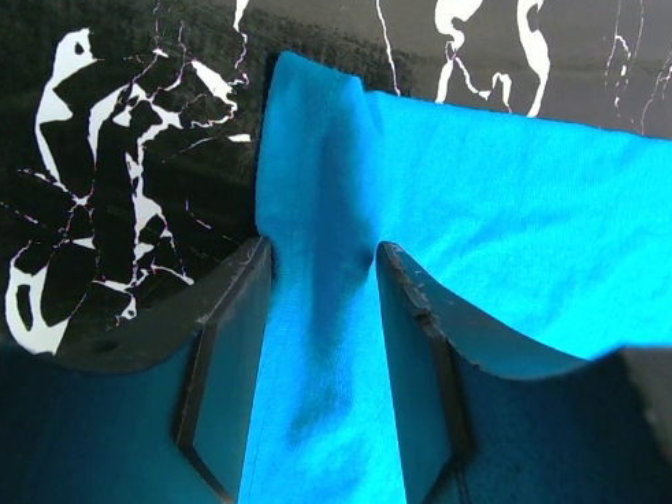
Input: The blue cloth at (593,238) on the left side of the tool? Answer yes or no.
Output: no
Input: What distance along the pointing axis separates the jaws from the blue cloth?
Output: 5.8 cm
